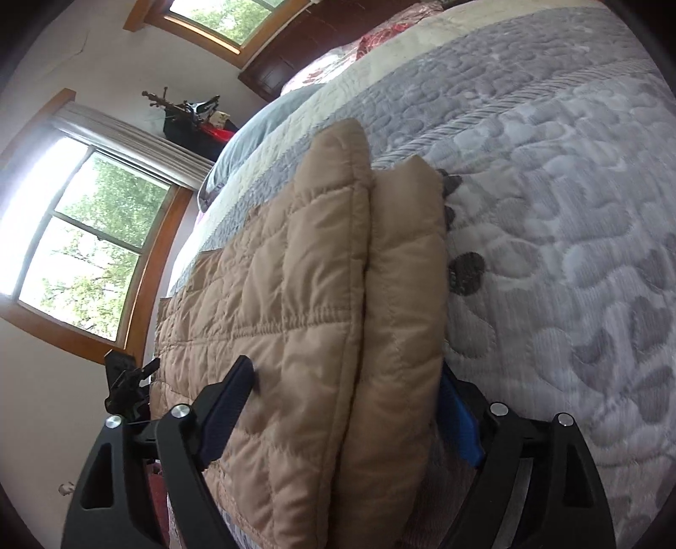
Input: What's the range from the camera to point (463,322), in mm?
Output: 104 millimetres.
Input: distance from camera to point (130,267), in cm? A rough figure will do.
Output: 133 centimetres.
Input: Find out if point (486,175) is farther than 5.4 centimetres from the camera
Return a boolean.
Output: True
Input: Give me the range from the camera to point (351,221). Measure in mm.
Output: 98 millimetres.
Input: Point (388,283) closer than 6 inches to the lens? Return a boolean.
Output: True
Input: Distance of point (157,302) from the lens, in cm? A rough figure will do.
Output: 137 centimetres.
